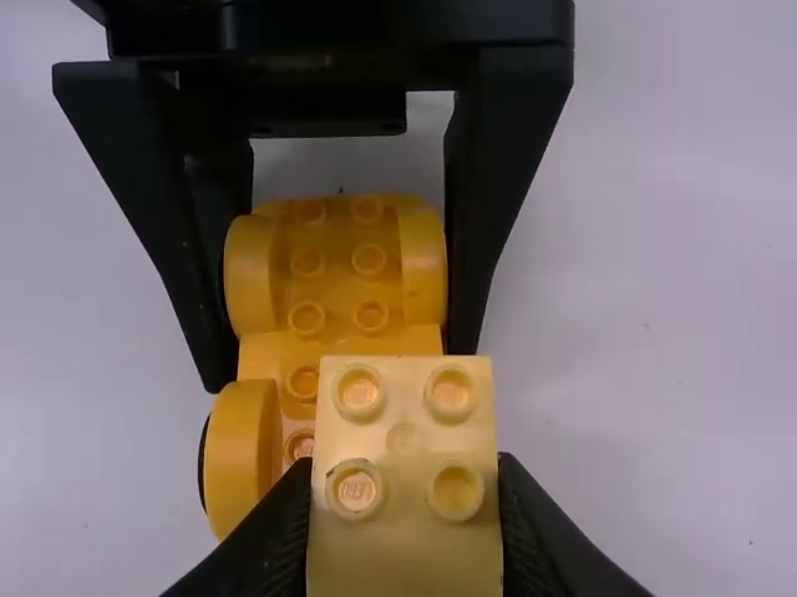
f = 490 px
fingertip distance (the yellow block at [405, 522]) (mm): 16
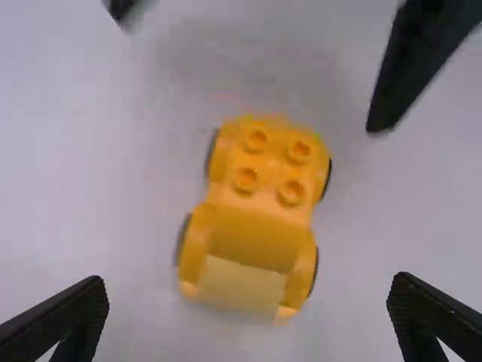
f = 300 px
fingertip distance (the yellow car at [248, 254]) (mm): 15
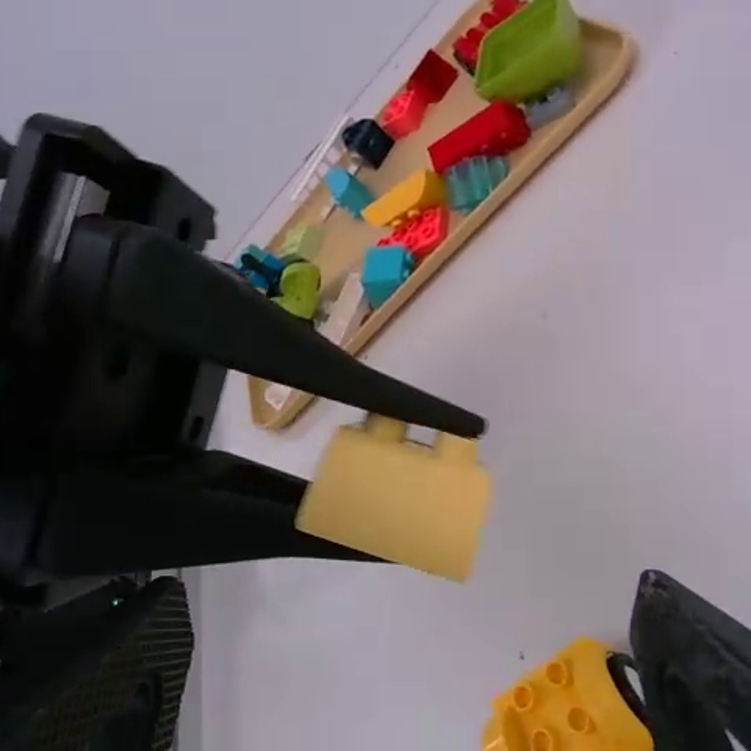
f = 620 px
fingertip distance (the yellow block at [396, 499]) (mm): 24
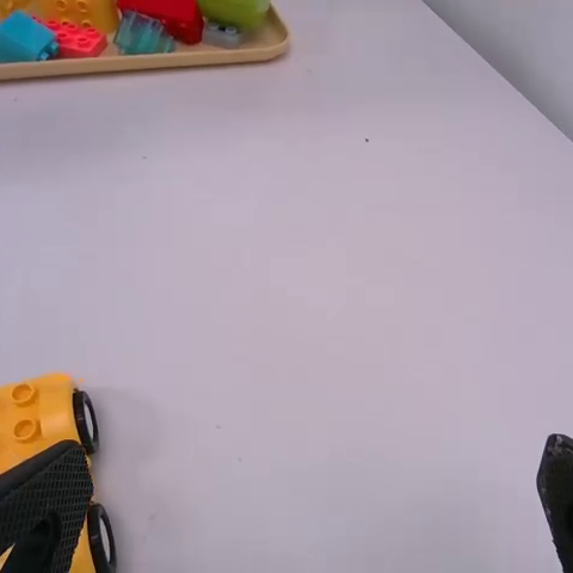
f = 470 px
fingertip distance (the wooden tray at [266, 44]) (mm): 416
